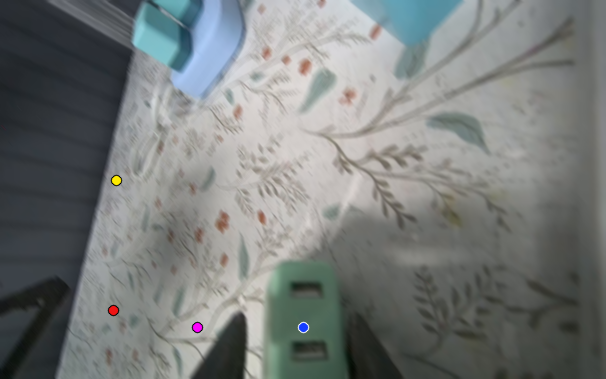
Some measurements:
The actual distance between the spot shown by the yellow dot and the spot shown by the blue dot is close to 0.501 meters.
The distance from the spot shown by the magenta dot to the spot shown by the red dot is 0.212 meters.
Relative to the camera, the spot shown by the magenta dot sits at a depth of 0.194 meters.
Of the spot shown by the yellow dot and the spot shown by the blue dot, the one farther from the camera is the spot shown by the yellow dot.
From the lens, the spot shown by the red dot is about 0.318 meters away.
